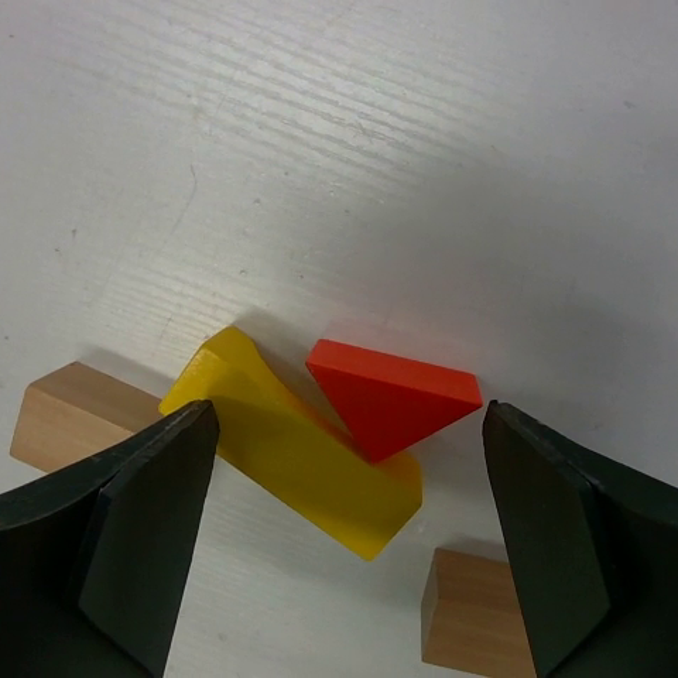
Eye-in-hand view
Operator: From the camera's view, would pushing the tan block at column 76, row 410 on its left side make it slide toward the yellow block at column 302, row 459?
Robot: yes
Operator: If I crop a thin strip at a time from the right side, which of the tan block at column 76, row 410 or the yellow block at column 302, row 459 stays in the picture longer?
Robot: the tan block
